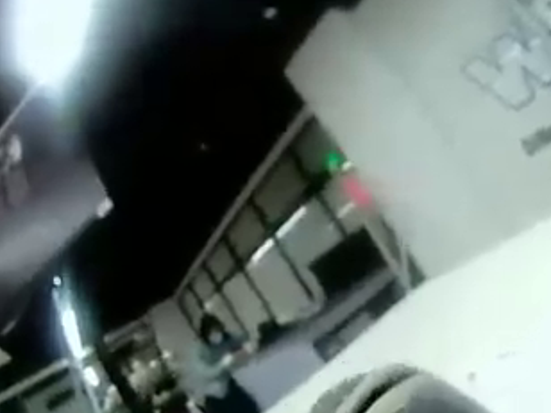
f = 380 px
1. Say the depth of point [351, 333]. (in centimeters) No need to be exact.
It's roughly 225 cm from the lens.
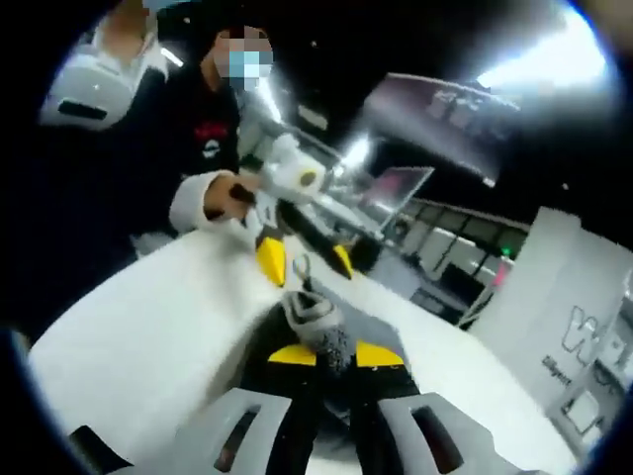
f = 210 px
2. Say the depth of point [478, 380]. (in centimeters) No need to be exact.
It's roughly 35 cm from the lens.
